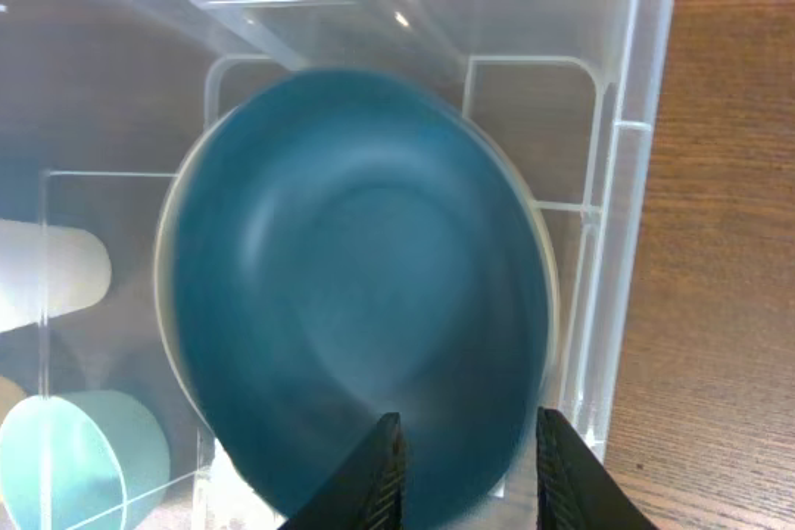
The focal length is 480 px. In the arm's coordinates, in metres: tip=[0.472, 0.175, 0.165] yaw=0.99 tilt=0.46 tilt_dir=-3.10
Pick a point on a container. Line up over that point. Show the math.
Container: at (124, 72)
Going straight down, the gripper lands at: (546, 310)
Error right in the image ≈ -0.290 m
Error up in the image ≈ 0.150 m
Image right, in the arm's axes = (cos(yaw), sin(yaw)) = (cos(0.99), sin(0.99)) = (0.549, 0.836)
Image up, in the arm's axes = (-sin(yaw), cos(yaw)) = (-0.836, 0.549)
Move = error right × image right + error up × image up = -0.290 × (0.549, 0.836) + 0.150 × (-0.836, 0.549) = (-0.285, -0.160) m
Goal = tip + move = (0.472, 0.175) + (-0.285, -0.160) = (0.187, 0.015) m
Length of the move = √((-0.285)² + (-0.160)²) = 0.327 m
Lined up before moving (within 0.02 m)? 0.327 ≥ 0.02, so no
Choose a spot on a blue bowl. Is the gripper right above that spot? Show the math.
Blue bowl: at (355, 292)
Going straight down, the gripper lands at: (546, 310)
Error right in the image ≈ -0.100 m
Error up in the image ≈ 0.008 m
Image right, in the arm's axes = (cos(yaw), sin(yaw)) = (cos(0.99), sin(0.99)) = (0.549, 0.836)
Image up, in the arm's axes = (-sin(yaw), cos(yaw)) = (-0.836, 0.549)
Move = error right × image right + error up × image up = -0.100 × (0.549, 0.836) + 0.008 × (-0.836, 0.549) = (-0.062, -0.079) m
Goal = tip + move = (0.472, 0.175) + (-0.062, -0.079) = (0.410, 0.096) m
Length of the move = √((-0.062)² + (-0.079)²) = 0.100 m
Lined up (within 0.02 m)? 0.100 ≥ 0.02, so no
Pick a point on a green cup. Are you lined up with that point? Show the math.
Green cup: at (84, 458)
Going straight down, the gripper lands at: (546, 310)
Error right in the image ≈ -0.349 m
Error up in the image ≈ -0.135 m
Image right, in the arm's axes = (cos(yaw), sin(yaw)) = (cos(0.99), sin(0.99)) = (0.549, 0.836)
Image up, in the arm's axes = (-sin(yaw), cos(yaw)) = (-0.836, 0.549)
Move = error right × image right + error up × image up = -0.349 × (0.549, 0.836) + (-0.135) × (-0.836, 0.549) = (-0.079, -0.366) m
Goal = tip + move = (0.472, 0.175) + (-0.079, -0.366) = (0.393, -0.191) m
Length of the move = √((-0.079)² + (-0.366)²) = 0.374 m
Lined up (within 0.02 m)? 0.374 ≥ 0.02, so no
